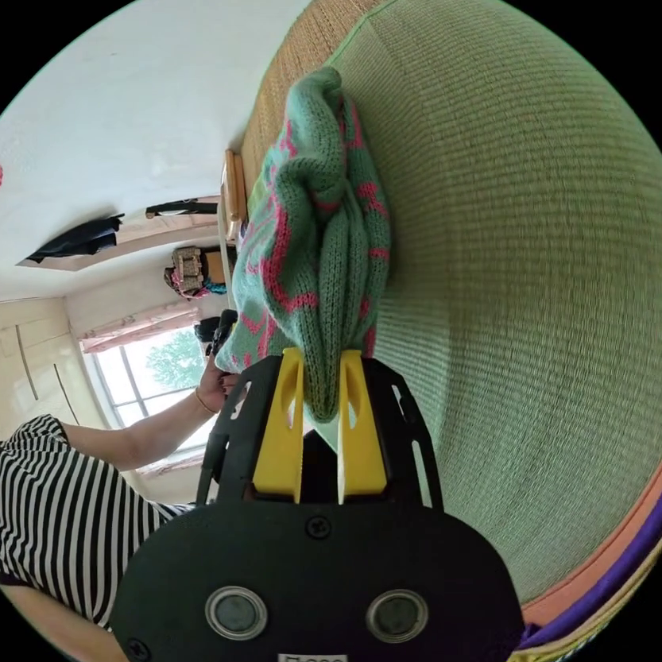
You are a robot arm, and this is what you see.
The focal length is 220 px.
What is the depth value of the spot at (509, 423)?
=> I'd say 0.119 m.
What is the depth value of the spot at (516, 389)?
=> I'd say 0.114 m.
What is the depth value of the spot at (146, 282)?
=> I'd say 2.554 m.
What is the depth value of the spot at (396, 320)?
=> I'd say 0.209 m.
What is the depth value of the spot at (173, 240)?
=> I'd say 1.801 m.
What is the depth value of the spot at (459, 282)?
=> I'd say 0.144 m.
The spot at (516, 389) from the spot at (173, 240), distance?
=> roughly 2.561 m
